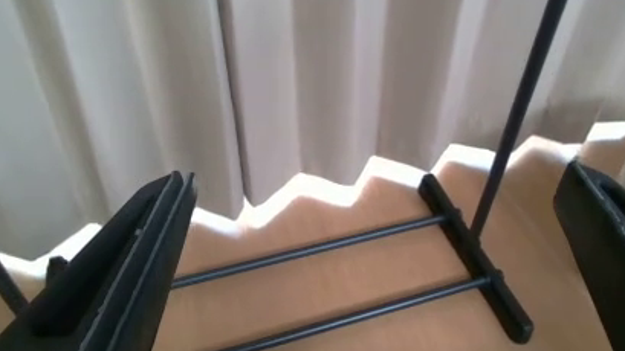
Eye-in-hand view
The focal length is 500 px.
What distance is the spot at column 365, row 298 from the camera at (cm)? Reply in plain English.
Answer: In this image, the depth of the spot at column 365, row 298 is roughly 90.5 cm.
Q: distance between the spot at column 126, row 96 and the spot at column 566, row 61 (cm)? Reply in plain English.
Answer: The actual distance between the spot at column 126, row 96 and the spot at column 566, row 61 is close to 89.0 cm.
I'm checking: the spot at column 472, row 177 further than 180 cm from the camera? Yes or no?
Answer: No
How far does the camera sit from the spot at column 126, row 96 (cm)? Reply in plain English.
Answer: The distance between the camera and the spot at column 126, row 96 comes out to 80.5 cm.
Distance of the spot at column 326, row 8 from camera < 48 cm? Yes or no?
Answer: No
